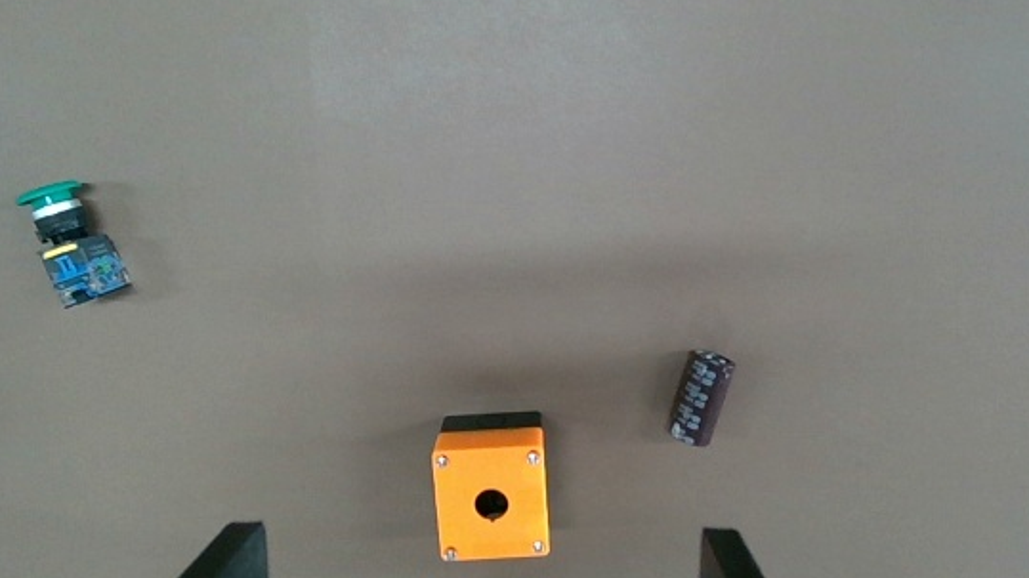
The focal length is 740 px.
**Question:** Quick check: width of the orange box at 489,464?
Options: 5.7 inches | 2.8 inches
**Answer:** 2.8 inches

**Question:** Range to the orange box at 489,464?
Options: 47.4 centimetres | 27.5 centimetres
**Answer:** 47.4 centimetres

